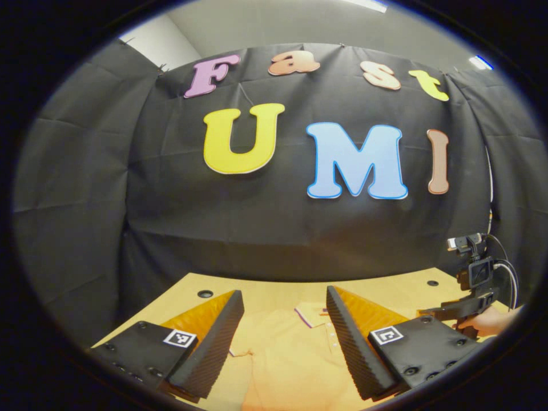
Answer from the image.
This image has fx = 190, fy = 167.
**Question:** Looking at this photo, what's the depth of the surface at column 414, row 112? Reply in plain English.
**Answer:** Seen from the camera, the surface at column 414, row 112 lies at a depth of 57.8 cm.

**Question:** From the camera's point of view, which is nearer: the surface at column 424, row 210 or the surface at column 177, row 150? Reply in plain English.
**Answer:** The nearer to the camera, of the surface at column 424, row 210 and the surface at column 177, row 150, is the surface at column 424, row 210.

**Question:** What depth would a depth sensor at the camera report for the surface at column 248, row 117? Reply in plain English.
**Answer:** The z-distance from the camera to the surface at column 248, row 117 is 72.3 cm.

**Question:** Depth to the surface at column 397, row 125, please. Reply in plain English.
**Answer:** The surface at column 397, row 125 sits 60.2 cm from the camera.

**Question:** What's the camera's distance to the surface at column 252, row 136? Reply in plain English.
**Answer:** The camera depth at the surface at column 252, row 136 is 72.4 cm.

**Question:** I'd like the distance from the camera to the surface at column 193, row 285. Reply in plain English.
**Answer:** Looking through the camera, the surface at column 193, row 285 is about 60.5 cm away.

